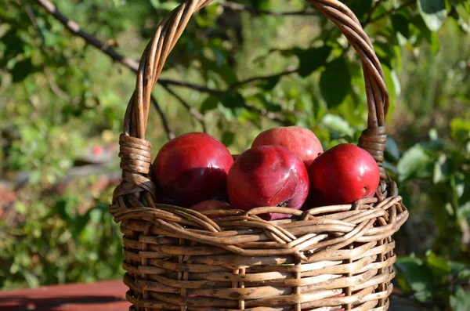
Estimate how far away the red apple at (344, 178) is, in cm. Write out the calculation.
Endpoints: (308, 173), (380, 174)
Actual span ~ 6.1 cm
Span in the image = sqrt((380 - 308)**2 + (174 - 173)**2) = 72 px
Focal length ~ 2040 px
Depth = focal length * actual span / span in the image = 2040 * 6.1 / 72 = 172.8 cm
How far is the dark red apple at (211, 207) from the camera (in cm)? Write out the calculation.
Endpoints: (190, 208), (230, 205)
Actual span ~ 3.4 cm
Span in the image = sqrt((230 - 190)**2 + (208 - 205)**2) = 40 px
Depth = focal length * actual span / span in the image = 2040 * 3.4 / 40 = 173.4 cm
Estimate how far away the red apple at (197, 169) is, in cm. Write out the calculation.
Endpoints: (152, 163), (232, 163)
Actual span ~ 6.9 cm
Span in the image = 232 - 152 = 80 px
Depth = focal length * actual span / span in the image = 2040 * 6.9 / 80 = 175.9 cm
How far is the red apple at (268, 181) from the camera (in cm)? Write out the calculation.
Endpoints: (227, 178), (309, 178)
Actual span ~ 6.9 cm
Span in the image = 309 - 227 = 82 px
Depth = focal length * actual span / span in the image = 2040 * 6.9 / 82 = 171.7 cm
